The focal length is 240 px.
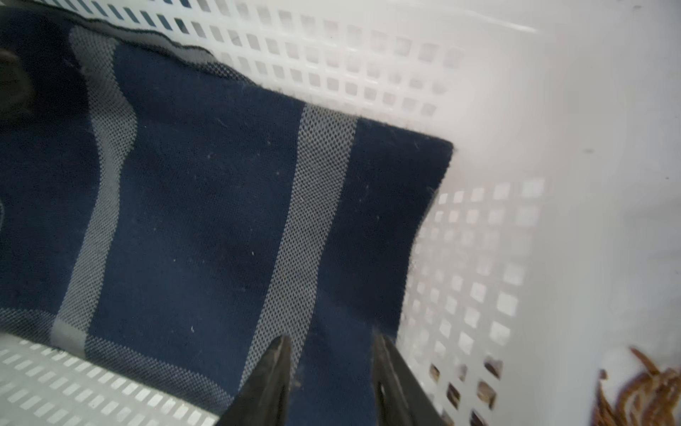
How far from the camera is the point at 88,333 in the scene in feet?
0.517

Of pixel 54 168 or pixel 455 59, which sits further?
pixel 54 168

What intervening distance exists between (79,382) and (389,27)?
28.8 centimetres

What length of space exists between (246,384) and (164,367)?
137mm

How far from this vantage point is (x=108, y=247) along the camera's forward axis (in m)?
0.155

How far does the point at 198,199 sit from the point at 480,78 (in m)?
0.165

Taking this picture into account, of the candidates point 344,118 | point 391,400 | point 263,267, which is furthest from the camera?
point 263,267

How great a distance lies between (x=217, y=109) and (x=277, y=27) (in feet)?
0.177

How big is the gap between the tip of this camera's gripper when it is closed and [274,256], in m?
0.077

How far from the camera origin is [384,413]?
81mm

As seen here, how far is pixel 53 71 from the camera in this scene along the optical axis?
13.7cm

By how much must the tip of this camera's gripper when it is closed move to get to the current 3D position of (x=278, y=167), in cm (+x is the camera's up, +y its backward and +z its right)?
(7.7, -5.3, -3.5)

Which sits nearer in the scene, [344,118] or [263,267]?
[344,118]

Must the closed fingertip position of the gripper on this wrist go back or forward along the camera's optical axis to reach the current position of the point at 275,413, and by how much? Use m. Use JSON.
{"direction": "back", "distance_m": 0.019}

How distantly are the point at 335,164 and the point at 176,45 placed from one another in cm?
11.1

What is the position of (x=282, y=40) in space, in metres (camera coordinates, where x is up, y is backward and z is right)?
(0.082, -0.122, -0.027)

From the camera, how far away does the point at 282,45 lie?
0.125 meters

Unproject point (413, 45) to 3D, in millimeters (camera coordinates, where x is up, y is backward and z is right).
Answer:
(68, -104, 35)

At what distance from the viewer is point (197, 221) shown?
15.4 centimetres

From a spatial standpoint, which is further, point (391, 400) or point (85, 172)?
point (85, 172)

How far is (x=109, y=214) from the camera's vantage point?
0.154 m

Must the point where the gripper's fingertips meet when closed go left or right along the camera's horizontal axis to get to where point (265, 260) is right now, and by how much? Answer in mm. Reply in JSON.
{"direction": "left", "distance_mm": 46}

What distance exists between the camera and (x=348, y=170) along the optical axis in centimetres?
14.5

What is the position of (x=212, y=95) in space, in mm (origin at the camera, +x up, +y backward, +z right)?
(63, -137, -70)

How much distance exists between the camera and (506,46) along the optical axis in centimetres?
8.9

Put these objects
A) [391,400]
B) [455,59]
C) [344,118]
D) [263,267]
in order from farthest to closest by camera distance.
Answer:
[263,267]
[344,118]
[455,59]
[391,400]

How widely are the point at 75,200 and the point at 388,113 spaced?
0.203 metres
